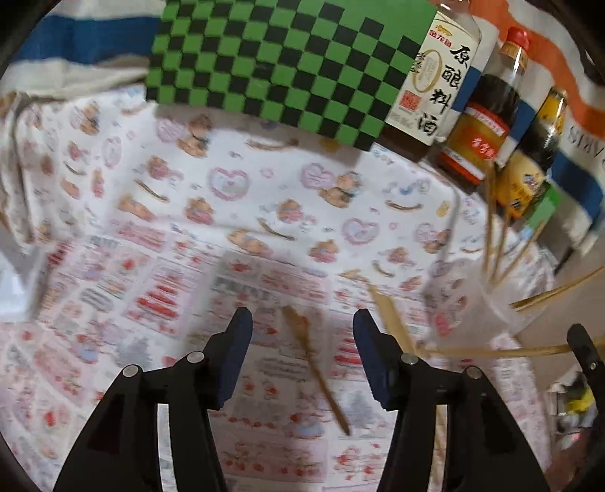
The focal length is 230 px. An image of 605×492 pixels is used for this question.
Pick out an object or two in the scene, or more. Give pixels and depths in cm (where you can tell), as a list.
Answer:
- patterned tablecloth (265, 182): 18.8 cm
- lifted chopstick (503, 352)
- small wooden fork (316, 363): 17.5 cm
- green checkered box (287, 61): 10.6 cm
- loose chopsticks (393, 322): 23.8 cm
- cup (499, 303)

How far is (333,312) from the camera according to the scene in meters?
0.224

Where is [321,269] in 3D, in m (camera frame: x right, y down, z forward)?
(0.023, 0.018, 0.260)

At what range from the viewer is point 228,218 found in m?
0.213

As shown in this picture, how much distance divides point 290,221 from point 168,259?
126mm

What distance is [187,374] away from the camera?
0.066 metres

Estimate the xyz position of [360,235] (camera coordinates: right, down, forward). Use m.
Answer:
(0.060, -0.017, 0.229)

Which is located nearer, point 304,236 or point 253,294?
point 253,294

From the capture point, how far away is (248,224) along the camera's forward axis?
0.716ft

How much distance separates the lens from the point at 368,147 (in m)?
0.148

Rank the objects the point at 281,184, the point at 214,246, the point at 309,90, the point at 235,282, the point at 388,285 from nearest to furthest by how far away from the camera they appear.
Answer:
the point at 309,90 < the point at 281,184 < the point at 235,282 < the point at 214,246 < the point at 388,285

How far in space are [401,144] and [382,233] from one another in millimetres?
93

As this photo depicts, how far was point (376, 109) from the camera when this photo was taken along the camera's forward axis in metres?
0.128

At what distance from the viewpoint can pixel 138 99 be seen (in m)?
0.128

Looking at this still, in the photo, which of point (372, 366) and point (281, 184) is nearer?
point (372, 366)

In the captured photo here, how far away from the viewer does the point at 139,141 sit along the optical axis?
0.493 ft

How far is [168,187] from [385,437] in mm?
290
